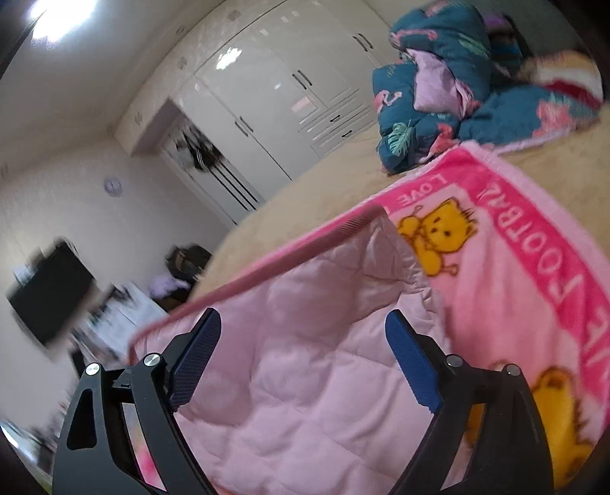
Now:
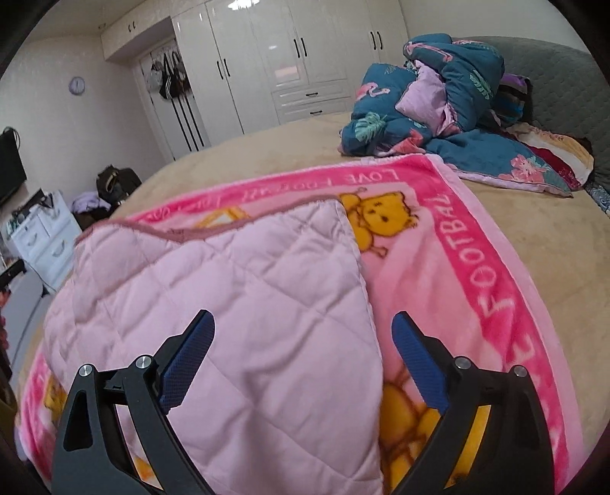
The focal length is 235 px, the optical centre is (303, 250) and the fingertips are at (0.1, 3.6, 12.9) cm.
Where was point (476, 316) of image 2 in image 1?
[550, 306]
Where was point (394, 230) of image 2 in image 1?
[459, 242]
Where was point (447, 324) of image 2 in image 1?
[524, 324]
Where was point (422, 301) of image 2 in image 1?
[498, 308]
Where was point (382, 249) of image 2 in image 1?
[453, 266]
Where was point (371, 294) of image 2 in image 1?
[452, 316]
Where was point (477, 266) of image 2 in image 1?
[542, 252]
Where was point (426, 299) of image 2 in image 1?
[501, 305]
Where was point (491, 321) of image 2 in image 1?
[564, 307]
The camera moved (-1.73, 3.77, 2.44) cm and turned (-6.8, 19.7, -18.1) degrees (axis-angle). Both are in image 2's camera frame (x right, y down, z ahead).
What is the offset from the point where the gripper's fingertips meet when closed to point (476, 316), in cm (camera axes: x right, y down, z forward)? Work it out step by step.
Same point in image 1: (550, 306)
Lens distortion: too large to triangulate
Depth ~ 20.5 cm
Right of the camera ~ 19.7 cm
Down from the camera ~ 7.5 cm
From the fingertips = (right, down, depth) - fingertips = (19.7, 7.5, 20.5) - (0.1, 3.6, 12.9) = (19.6, 3.9, 7.6) cm
Between the fingers? no
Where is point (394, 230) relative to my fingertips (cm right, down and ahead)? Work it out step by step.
Same point in image 1: (459, 242)
Lens distortion: too large to triangulate
Depth ~ 34.6 cm
Right of the camera ~ 14.3 cm
Down from the camera ~ -3.1 cm
From the fingertips = (right, down, depth) - fingertips = (14.3, -3.1, 34.6) - (0.1, 3.6, 12.9) = (14.2, -6.7, 21.7) cm
Between the fingers? no
